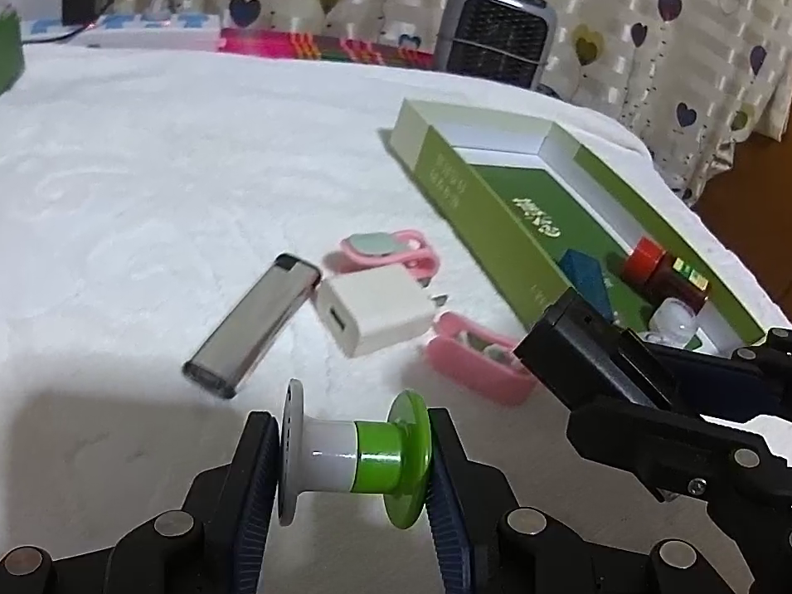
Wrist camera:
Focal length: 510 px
> Is the white charger narrow enough relative to a 2 centimetres gripper opening? Format: JSON
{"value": false}
> which direction in depth does the spool travel to get to the silver lighter: farther from the camera or closer to it? Format: JSON
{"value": "farther"}
> camera-relative depth of the spool versus the white charger: closer or farther? Format: JSON
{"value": "closer"}
> Give the horizontal direction the silver lighter has to move in to be centred in the image. Format: JSON
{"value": "right"}
> quick one: in the image, would the silver lighter go down or up to get to the spool? Format: JSON
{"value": "down"}
> Relative to the photo, should the spool be pushed down or up so it arrives at the white charger? Format: JSON
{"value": "up"}
